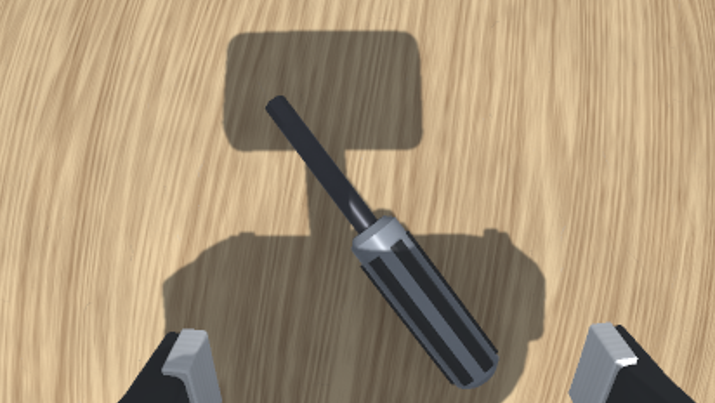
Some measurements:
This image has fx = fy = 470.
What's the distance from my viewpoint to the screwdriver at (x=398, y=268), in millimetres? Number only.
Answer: 165
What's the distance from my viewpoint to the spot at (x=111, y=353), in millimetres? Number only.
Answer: 177
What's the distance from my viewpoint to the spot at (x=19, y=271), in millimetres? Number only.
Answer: 177
